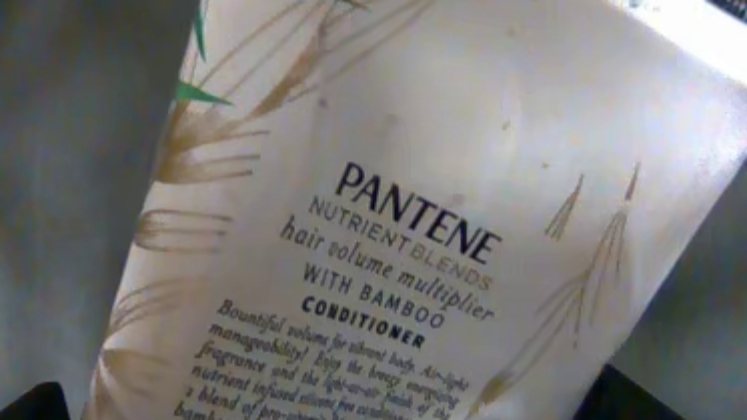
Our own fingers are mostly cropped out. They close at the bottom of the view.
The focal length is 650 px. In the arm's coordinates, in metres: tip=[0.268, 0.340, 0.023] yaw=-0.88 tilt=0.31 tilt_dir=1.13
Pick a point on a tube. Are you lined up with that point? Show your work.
Tube: pixel (479, 99)
Where the gripper would land: (303, 417)
Gap right in the image ≈ 0.022 m
Gap up in the image ≈ 0.047 m
Image right, in the arm's axes = (cos(yaw), sin(yaw)) = (cos(-0.88), sin(-0.88)) = (0.637, -0.771)
Image up, in the arm's axes = (-sin(yaw), cos(yaw)) = (0.771, 0.637)
Move = gap right × image right + gap up × image up = 0.022 × (0.637, -0.771) + 0.047 × (0.771, 0.637) = (0.050, 0.013) m
New position = tip + move = (0.268, 0.340) + (0.050, 0.013) = (0.318, 0.353) m
Length of the move = √(0.050² + 0.013²) = 0.052 m
Lined up (within 0.02 m)? 0.052 ≥ 0.02, so no
